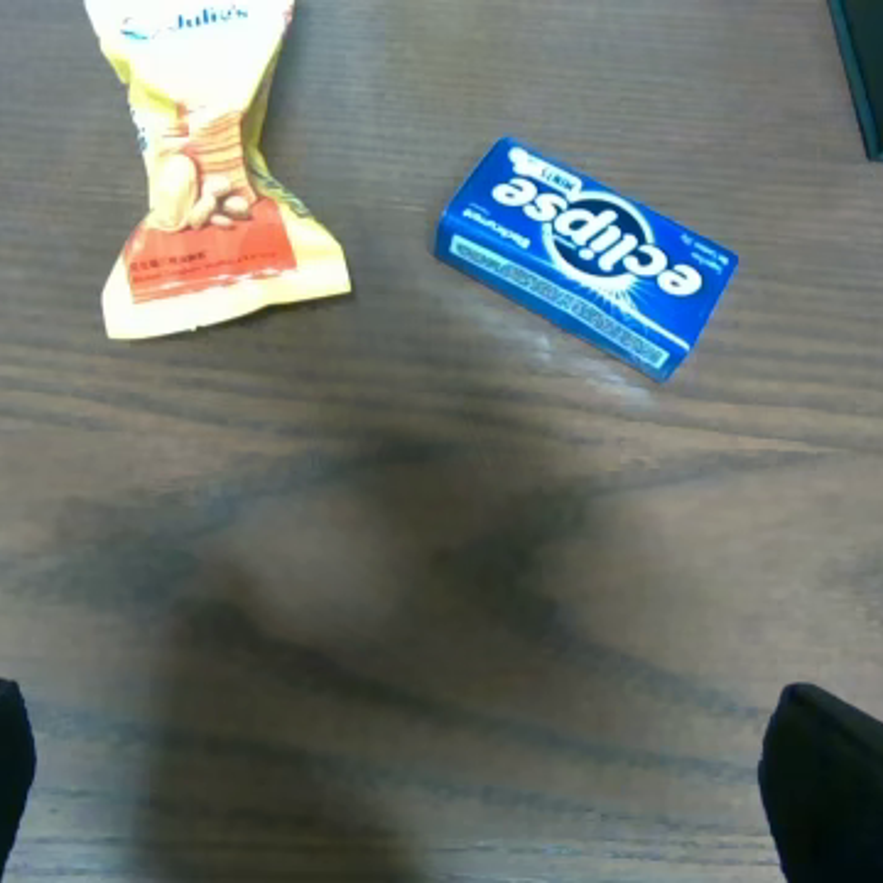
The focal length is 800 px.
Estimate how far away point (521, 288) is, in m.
0.23
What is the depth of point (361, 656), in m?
0.19
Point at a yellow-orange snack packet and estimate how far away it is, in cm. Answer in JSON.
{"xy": [229, 248], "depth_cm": 21.0}
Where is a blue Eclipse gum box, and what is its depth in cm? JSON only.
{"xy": [562, 244], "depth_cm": 21.5}
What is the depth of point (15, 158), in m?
0.25
